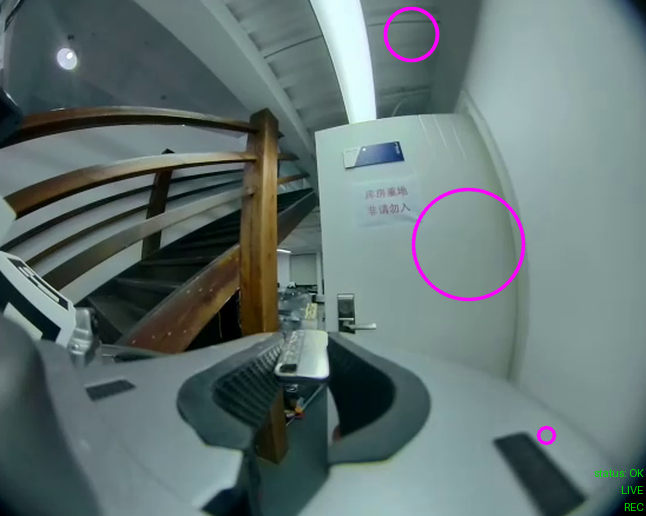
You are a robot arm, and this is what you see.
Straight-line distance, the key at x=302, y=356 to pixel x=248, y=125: 1.13 m.
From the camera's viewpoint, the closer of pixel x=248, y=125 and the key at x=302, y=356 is the key at x=302, y=356.
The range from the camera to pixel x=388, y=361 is 0.07 m.
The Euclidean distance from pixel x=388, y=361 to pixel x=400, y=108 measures 1.75 m.
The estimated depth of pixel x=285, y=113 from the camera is 0.97 m.
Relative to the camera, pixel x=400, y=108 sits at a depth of 1.13 m.
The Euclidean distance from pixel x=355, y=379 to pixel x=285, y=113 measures 1.39 m.
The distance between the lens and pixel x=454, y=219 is 0.65 m.
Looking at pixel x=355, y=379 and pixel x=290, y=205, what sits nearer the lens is pixel x=355, y=379.
